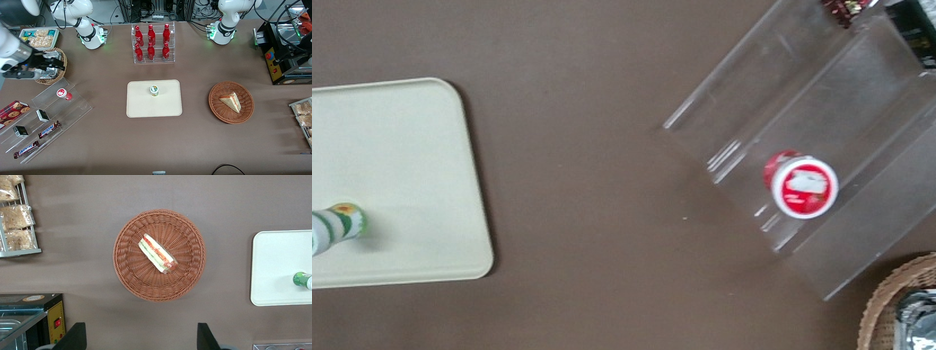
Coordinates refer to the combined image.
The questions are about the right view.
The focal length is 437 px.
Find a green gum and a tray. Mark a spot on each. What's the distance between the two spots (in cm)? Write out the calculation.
Green gum: at (333, 229), depth ≈ 53.9 cm
Tray: at (392, 159), depth ≈ 56.3 cm
Gap across the image ≈ 10.8 cm
Depth gap = 56.3 − 53.9 = 2.4 cm
Distance = √(gap across the image² + depth gap²) = √(10.8² + 2.4²) = 11.1 cm
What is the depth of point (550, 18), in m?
0.510
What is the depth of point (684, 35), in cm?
50.9
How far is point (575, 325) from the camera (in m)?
0.621
